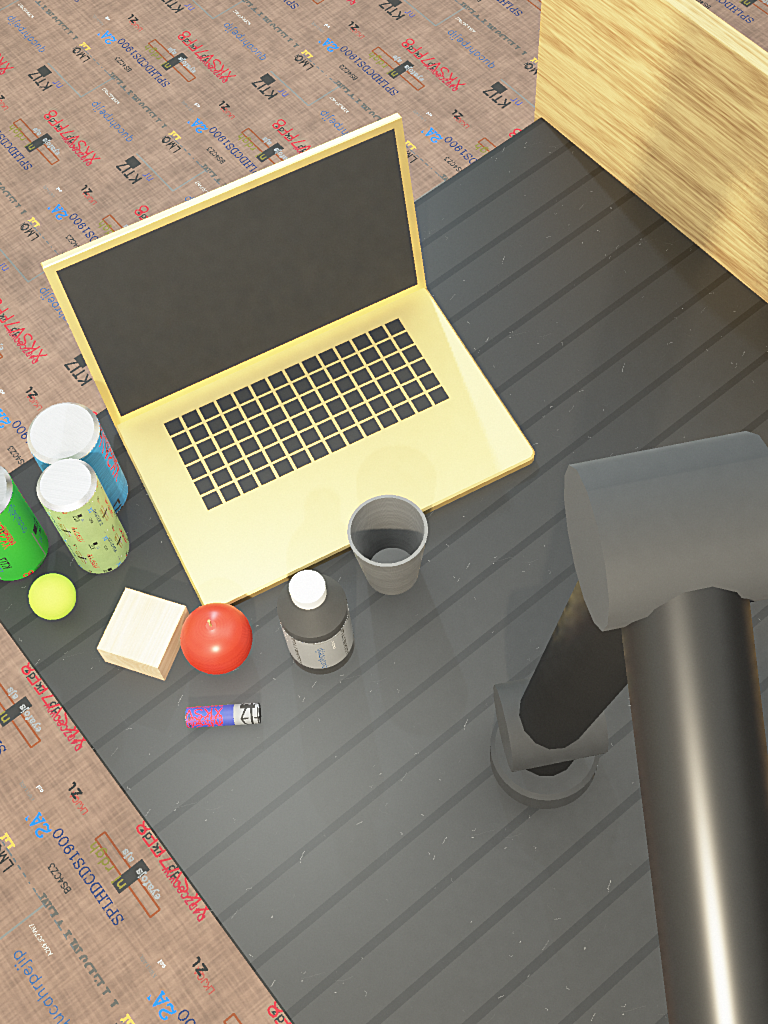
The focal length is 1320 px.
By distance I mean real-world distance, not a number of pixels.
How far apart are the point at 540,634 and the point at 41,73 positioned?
2082 mm

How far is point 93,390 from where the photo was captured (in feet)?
7.89

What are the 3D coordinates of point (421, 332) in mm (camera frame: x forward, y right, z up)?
(1352, 38, 183)

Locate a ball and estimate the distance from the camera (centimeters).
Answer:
(52, 596), 120.4 centimeters

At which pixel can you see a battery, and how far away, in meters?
[223, 715], 1.165 meters

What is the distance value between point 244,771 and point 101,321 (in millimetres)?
430

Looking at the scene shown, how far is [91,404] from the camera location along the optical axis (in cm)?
239.2

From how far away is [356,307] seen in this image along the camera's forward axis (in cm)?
135.3

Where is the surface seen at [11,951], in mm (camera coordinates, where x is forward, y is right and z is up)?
(1949, -549, -648)

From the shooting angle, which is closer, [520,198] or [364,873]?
[364,873]

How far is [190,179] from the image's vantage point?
8.625ft

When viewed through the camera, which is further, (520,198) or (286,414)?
(520,198)

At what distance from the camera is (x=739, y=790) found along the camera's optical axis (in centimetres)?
53.3

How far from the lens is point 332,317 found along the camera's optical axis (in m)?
1.35

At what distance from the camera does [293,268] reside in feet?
4.19

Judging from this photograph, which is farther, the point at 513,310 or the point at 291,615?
the point at 513,310

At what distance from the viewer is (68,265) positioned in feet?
3.80

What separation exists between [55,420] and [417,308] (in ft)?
1.29

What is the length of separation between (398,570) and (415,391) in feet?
0.76
